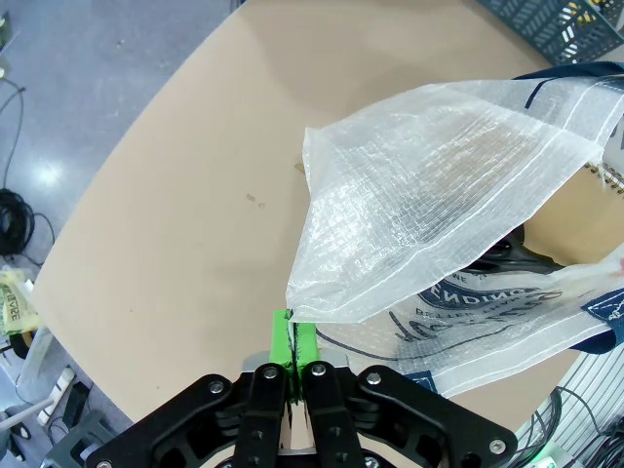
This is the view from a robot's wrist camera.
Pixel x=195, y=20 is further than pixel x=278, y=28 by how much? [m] 0.90 metres
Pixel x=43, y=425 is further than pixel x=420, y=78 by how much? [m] 0.99 metres
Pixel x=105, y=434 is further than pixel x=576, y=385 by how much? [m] 0.90 metres
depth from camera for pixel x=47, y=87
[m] 1.31 metres
